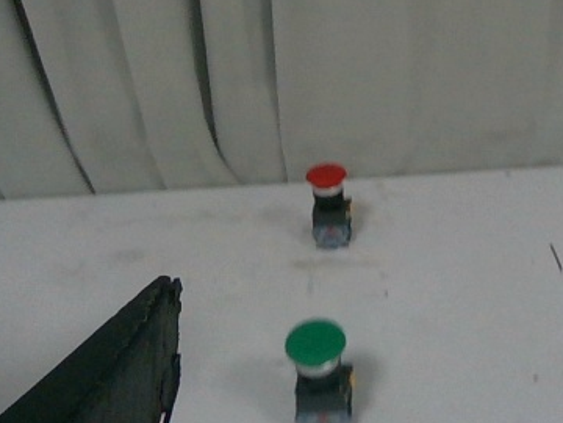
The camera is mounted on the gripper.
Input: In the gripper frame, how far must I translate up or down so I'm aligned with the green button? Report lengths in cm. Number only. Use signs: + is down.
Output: 23
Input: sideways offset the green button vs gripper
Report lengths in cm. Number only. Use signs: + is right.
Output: -3
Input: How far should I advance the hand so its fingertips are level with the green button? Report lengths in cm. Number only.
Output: 19
